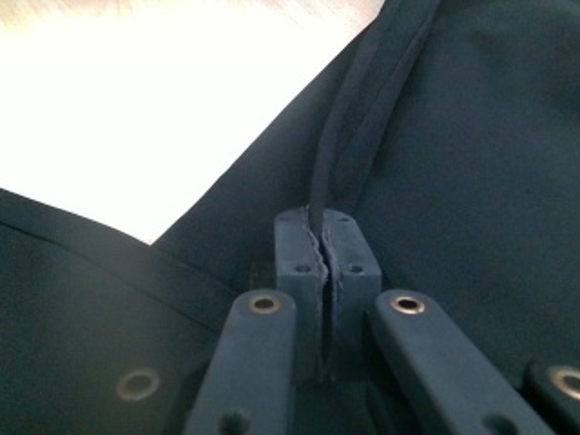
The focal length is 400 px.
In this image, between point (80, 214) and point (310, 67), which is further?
point (310, 67)

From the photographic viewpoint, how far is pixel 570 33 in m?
0.172

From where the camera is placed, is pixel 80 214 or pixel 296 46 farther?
pixel 296 46

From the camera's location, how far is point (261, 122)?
14.9 centimetres

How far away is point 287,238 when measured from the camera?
0.093m

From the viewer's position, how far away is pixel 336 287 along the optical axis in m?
0.082

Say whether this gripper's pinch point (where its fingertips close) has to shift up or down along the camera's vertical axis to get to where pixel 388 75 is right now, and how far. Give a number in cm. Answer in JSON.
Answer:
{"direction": "up", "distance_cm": 6.4}

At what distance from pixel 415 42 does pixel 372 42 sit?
0.076 feet

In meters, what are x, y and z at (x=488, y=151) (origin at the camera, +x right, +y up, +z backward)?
(0.080, 0.027, -0.161)

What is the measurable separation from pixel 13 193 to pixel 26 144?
29 mm

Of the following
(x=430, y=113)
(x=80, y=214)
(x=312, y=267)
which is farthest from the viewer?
(x=430, y=113)

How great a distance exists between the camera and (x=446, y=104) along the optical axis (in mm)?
166

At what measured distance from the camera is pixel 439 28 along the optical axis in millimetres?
176

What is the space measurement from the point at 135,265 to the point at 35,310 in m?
0.031

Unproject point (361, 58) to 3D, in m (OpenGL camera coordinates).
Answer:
(0.027, 0.060, -0.149)

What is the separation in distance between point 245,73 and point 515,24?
120 mm

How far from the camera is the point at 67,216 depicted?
0.125 metres

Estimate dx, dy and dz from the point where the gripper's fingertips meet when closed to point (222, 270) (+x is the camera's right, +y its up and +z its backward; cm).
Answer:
(-2.6, -1.0, -0.8)

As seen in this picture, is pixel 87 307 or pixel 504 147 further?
pixel 504 147

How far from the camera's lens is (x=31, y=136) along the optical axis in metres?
0.145

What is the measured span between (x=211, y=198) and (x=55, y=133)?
7.0 cm

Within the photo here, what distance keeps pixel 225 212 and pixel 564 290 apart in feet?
0.389

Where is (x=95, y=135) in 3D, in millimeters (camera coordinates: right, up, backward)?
(-74, 31, -146)

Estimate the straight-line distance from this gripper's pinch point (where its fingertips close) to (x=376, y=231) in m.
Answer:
0.046

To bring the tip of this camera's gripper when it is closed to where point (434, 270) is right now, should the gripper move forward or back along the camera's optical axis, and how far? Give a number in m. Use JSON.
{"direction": "forward", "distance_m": 0.028}

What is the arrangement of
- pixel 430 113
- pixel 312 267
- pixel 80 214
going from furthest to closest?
1. pixel 430 113
2. pixel 80 214
3. pixel 312 267

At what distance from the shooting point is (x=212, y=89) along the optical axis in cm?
15.9
